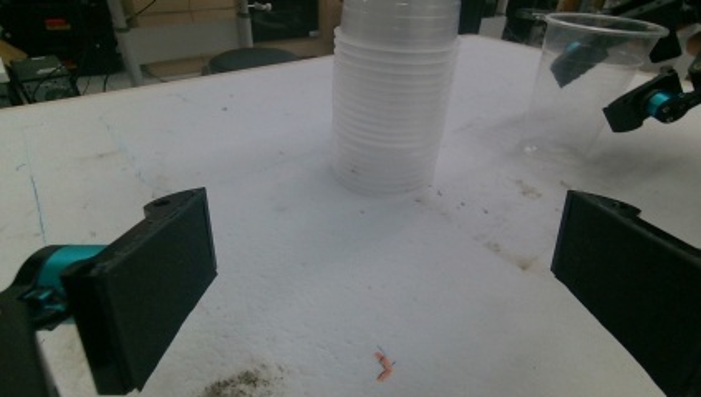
Is it the case that the cup at column 592, row 81 is closer to the camera than the point at column 32, row 93?
yes

Is it the case that the point at column 331, row 282 is closer to the camera than the point at column 668, row 217?
yes

Is it the case that the point at column 415, row 377 is closer to the camera than the point at column 468, row 295?
yes

Is it the case that the point at column 548, row 263 is closer to the camera than the point at column 374, row 209?
yes

